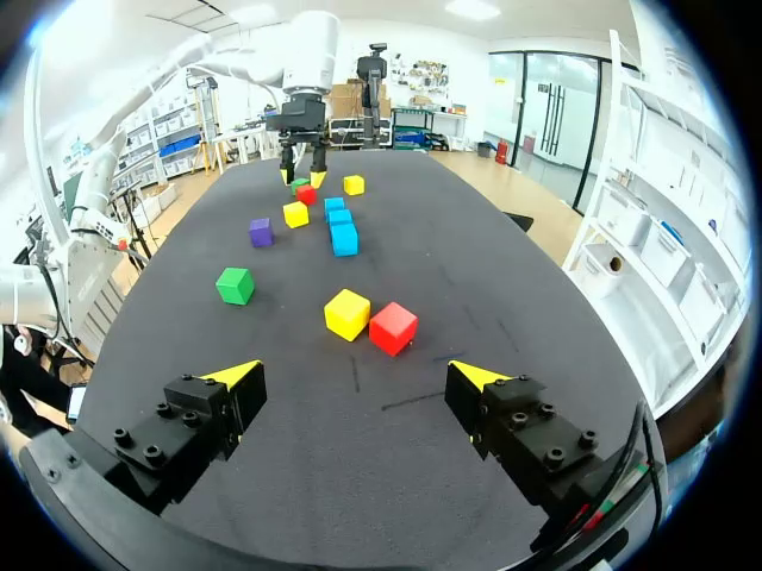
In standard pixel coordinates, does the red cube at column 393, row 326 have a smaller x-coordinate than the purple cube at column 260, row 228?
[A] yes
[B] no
[B]
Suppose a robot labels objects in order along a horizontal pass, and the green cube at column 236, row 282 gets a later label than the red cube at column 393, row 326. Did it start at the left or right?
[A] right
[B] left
[A]
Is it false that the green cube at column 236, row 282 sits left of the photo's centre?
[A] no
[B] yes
[A]
